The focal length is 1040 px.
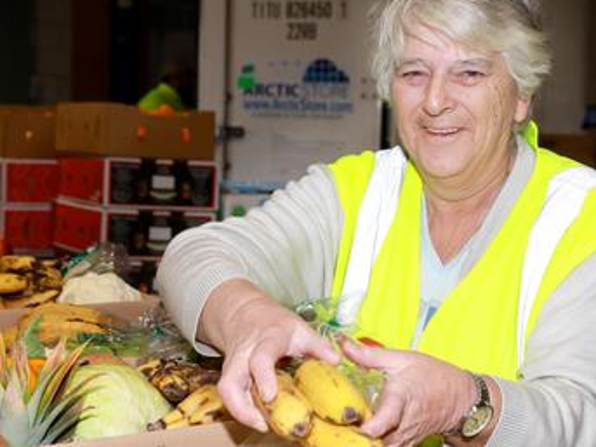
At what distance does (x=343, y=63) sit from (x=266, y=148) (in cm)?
75

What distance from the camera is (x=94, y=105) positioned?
561 centimetres

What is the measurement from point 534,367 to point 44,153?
5164 mm

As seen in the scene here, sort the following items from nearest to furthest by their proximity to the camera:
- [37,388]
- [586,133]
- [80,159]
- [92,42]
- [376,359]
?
[376,359] → [37,388] → [80,159] → [586,133] → [92,42]

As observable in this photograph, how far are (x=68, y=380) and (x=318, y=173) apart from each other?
574mm

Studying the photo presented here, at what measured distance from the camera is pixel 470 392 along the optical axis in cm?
119

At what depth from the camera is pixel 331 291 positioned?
1.80 meters

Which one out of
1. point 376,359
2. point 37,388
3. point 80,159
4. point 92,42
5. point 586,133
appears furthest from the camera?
point 92,42

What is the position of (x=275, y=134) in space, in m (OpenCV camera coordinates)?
(-0.14, -0.57, 6.74)

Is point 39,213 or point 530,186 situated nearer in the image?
point 530,186

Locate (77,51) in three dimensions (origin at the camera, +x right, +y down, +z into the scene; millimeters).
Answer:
(-2014, -1575, 9733)

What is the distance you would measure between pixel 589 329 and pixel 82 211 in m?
4.65

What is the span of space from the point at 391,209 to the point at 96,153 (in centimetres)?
415

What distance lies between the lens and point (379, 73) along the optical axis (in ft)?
5.75

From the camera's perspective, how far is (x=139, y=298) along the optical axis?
102 inches

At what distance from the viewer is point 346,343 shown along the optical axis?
1158 mm

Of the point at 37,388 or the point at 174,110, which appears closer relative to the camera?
the point at 37,388

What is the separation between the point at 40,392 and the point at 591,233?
0.80 meters

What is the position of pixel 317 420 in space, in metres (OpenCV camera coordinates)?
(0.02, 0.21, 1.11)

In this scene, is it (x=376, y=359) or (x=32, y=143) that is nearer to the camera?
(x=376, y=359)

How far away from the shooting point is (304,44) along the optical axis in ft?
21.7

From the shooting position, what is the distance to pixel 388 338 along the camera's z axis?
65.9 inches

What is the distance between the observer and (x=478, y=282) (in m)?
1.56
